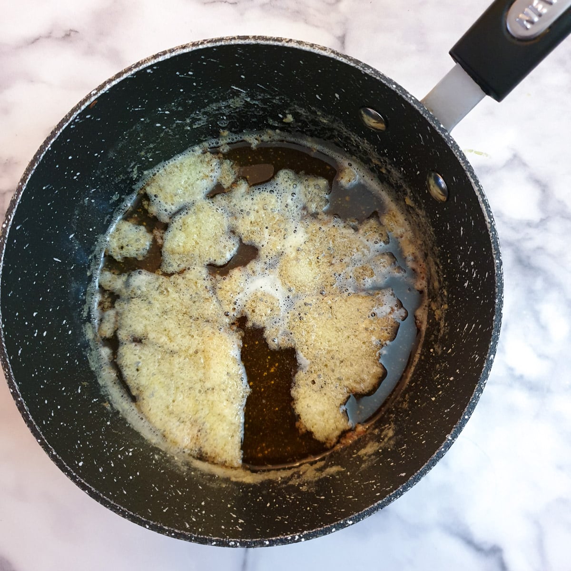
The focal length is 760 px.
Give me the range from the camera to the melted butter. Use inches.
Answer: 13.0 inches
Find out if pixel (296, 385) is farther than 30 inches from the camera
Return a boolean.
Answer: false
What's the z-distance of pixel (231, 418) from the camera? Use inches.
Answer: 12.9 inches
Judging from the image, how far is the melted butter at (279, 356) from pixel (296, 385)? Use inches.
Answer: 0.6 inches
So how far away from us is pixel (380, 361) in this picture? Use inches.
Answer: 13.0 inches
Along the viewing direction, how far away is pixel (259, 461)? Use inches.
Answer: 12.9 inches
